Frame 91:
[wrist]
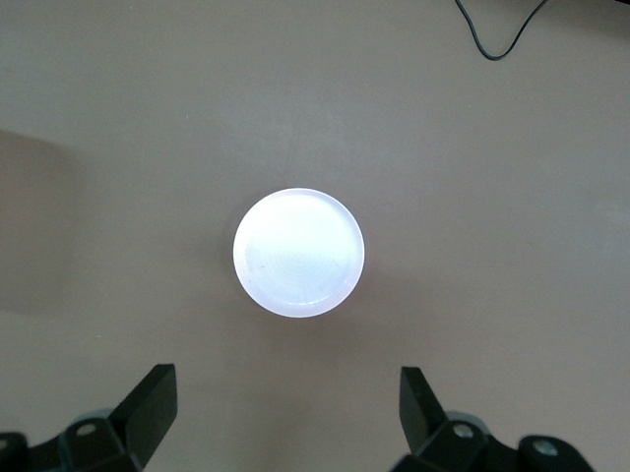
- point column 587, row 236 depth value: 561 millimetres
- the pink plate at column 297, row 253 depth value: 555 millimetres
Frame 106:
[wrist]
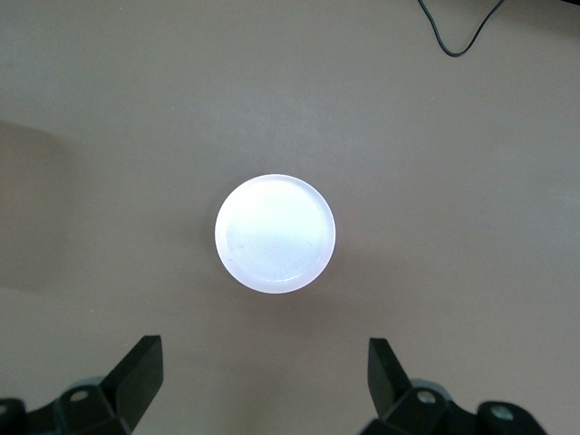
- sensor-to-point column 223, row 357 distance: 582 millimetres
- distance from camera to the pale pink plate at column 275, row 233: 555 millimetres
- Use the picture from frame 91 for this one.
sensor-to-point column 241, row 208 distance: 550 millimetres
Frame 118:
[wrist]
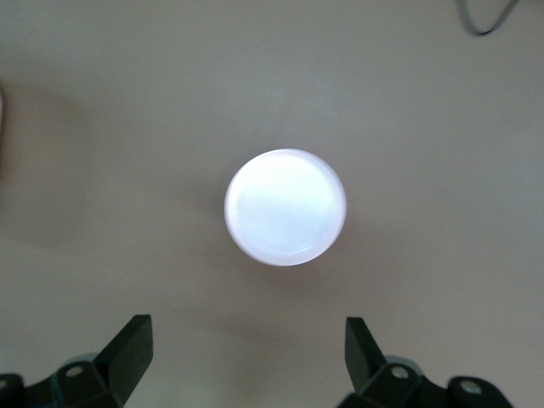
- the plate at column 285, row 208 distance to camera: 532 millimetres
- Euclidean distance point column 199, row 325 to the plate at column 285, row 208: 260 millimetres
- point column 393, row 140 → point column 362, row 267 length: 211 millimetres
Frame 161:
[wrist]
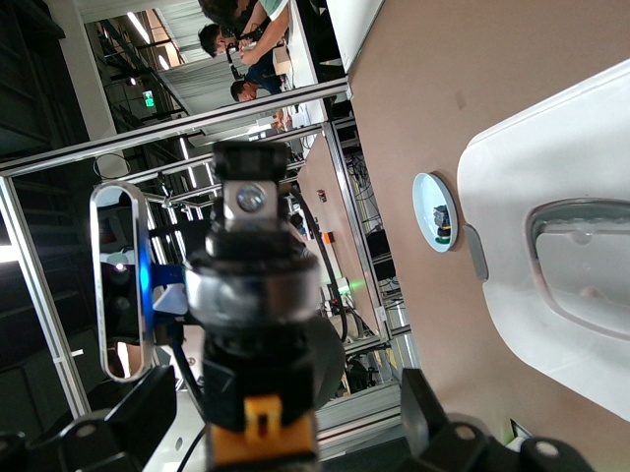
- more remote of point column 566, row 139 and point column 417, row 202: Point column 417, row 202
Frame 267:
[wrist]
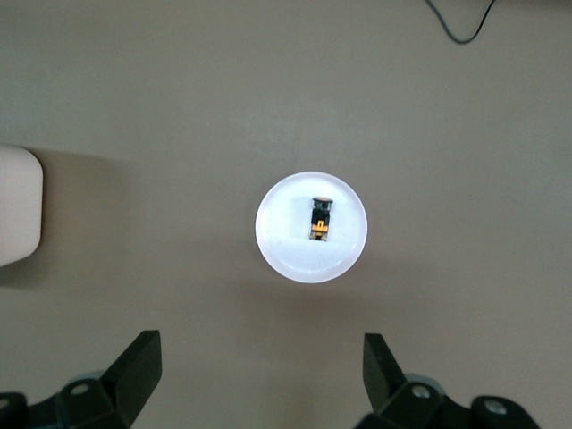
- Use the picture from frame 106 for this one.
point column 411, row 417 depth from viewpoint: 96 millimetres
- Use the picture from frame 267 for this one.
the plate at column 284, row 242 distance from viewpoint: 594 millimetres
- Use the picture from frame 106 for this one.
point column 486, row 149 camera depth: 547 millimetres
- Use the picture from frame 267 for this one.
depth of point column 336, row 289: 602 millimetres
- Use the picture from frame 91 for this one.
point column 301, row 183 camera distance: 547 millimetres
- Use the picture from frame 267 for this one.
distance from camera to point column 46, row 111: 600 millimetres
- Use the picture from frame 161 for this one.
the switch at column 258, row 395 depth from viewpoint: 208 millimetres
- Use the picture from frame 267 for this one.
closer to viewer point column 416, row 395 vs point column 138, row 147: Point column 416, row 395
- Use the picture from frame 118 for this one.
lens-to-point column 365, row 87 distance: 499 millimetres
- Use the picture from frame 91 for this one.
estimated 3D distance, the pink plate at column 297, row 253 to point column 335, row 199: 95 millimetres
